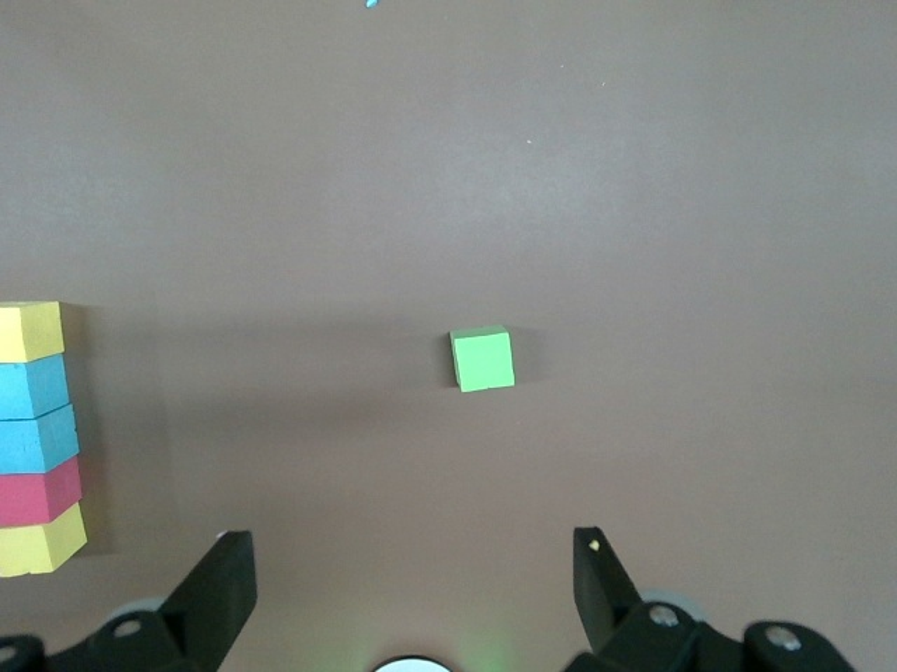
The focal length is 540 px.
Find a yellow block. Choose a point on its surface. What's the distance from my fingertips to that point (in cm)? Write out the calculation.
Where the fingertips would meet: at (416, 535), depth ≈ 16.4 cm
Yellow block: at (32, 549), depth ≈ 60.2 cm
Forward = object depth - fingertip depth = 60.2 - 16.4 = 43.8 cm
Right of the fingertips ≈ -45.8 cm
Down from the fingertips ≈ 17.7 cm
Distance = sqrt(forward^2 + right^2 + down^2) = sqrt(43.8^2 + (-45.8)^2 + 17.7^2) = 65.8 cm
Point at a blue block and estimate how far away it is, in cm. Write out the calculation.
Location: (32, 388)
Opposite edges: (27, 362), (36, 416)
Span in pixels = sqrt((36 - 27)^2 + (416 - 362)^2) = 55 px
Real span ≈ 5.9 cm
Distance from the camera = focal length * real span / span in pixels = 540 * 5.9 / 55 = 57.9 cm
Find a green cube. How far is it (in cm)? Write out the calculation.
Location: (484, 363)
Opposite edges: (454, 362), (510, 354)
Span in pixels = sqrt((510 - 454)^2 + (362 - 354)^2) = 57 px
Real span ≈ 6.0 cm
Distance from the camera = focal length * real span / span in pixels = 540 * 6.0 / 57 = 56.8 cm
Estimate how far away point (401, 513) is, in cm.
67.4
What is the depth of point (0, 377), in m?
0.56
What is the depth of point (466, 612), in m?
0.70
